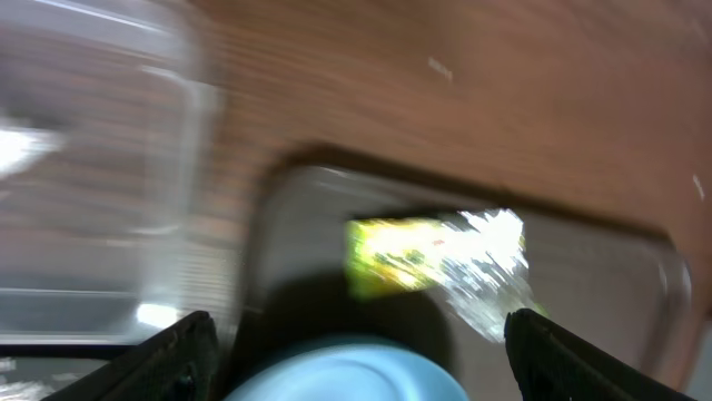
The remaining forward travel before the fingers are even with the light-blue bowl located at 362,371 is twelve centimetres.
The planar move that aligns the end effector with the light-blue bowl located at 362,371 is zero centimetres right and seventeen centimetres down.
